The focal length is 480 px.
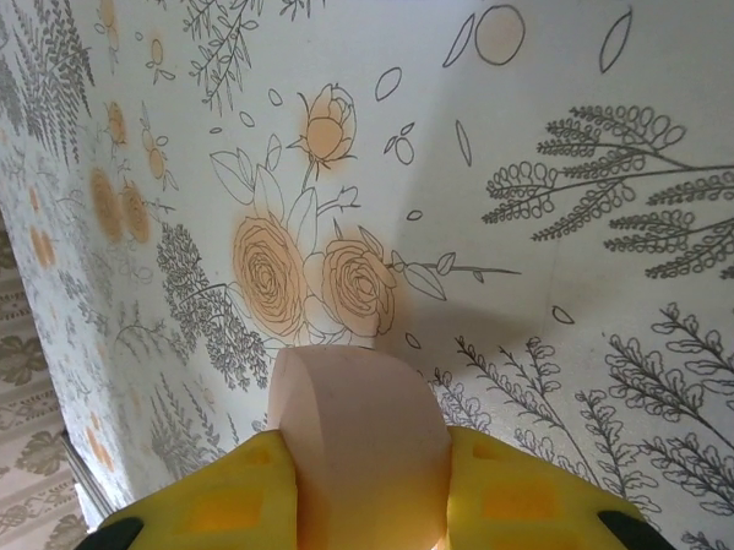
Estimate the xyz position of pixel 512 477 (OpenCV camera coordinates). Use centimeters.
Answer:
(2.2, 3.1, 7.3)

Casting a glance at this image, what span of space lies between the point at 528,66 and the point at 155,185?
0.536 feet

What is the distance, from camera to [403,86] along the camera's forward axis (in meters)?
0.10

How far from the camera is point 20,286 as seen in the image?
0.59 metres

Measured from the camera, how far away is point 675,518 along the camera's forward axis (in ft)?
0.26

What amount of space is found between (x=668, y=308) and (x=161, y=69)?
169mm

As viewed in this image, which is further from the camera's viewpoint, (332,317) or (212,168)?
(212,168)

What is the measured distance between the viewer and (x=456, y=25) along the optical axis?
0.276 ft

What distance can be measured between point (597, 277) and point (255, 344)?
4.79 inches

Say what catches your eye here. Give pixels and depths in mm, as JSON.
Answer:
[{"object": "pink case", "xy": [359, 457], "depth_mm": 76}]

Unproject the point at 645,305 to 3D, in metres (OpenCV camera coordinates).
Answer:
(0.043, 0.005, 0.074)

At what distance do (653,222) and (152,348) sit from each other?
0.807 ft

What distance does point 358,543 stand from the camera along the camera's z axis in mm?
76

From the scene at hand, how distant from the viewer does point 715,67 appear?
6.1cm

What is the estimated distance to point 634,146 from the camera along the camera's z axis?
7.0 cm

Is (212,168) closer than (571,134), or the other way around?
(571,134)

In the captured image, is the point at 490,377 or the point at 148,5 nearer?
the point at 490,377

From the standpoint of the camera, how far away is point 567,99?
2.94 inches
